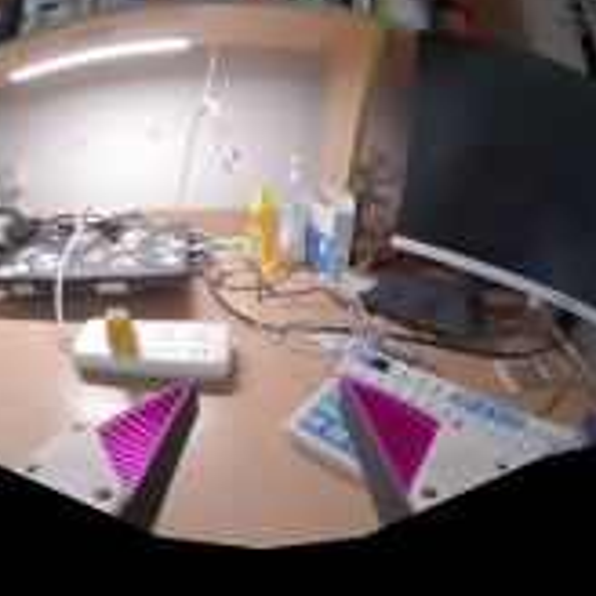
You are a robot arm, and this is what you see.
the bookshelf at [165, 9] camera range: 268mm
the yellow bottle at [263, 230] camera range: 538mm
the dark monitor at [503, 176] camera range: 345mm
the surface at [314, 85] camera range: 709mm
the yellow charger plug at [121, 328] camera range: 279mm
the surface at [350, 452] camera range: 235mm
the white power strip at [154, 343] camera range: 318mm
